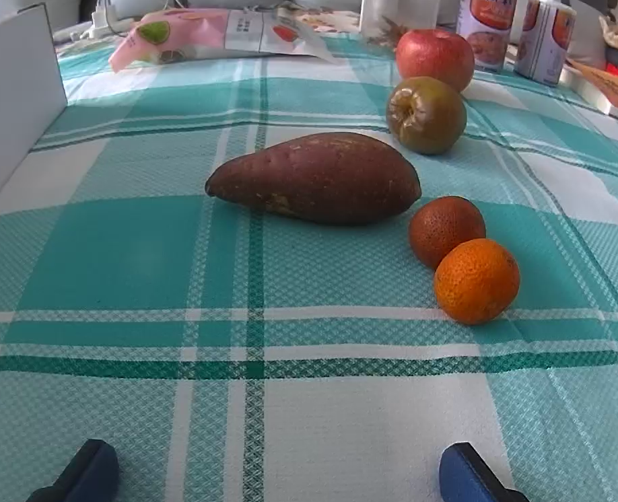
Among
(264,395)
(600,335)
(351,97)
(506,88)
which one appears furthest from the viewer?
(506,88)

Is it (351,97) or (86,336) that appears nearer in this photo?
(86,336)

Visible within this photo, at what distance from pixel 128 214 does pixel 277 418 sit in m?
0.12

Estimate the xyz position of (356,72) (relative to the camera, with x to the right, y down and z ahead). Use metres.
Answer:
(0.044, -0.162, 0.349)

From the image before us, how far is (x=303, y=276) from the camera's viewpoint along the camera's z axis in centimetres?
15.4

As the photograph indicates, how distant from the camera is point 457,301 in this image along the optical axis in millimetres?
132

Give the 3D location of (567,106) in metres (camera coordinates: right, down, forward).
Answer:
(0.289, -0.177, 0.386)

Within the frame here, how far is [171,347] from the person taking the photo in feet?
0.42

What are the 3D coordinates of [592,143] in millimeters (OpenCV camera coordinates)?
(258, -112, 311)

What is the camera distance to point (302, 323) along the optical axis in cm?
13.8

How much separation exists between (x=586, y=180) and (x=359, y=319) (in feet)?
0.74

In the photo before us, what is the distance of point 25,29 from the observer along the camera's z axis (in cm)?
21.0

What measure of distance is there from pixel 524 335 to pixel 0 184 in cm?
28.4

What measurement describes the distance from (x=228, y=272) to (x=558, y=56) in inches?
19.60

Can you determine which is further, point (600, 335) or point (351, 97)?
point (351, 97)

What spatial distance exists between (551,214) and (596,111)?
341 mm

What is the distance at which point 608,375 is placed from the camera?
12.7cm

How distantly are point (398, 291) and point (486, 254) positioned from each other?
3.7 cm

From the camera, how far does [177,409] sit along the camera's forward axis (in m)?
0.11

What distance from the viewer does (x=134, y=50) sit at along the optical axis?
0.34m

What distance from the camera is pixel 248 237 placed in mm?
170

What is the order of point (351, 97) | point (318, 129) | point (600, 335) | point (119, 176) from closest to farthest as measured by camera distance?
1. point (600, 335)
2. point (119, 176)
3. point (318, 129)
4. point (351, 97)
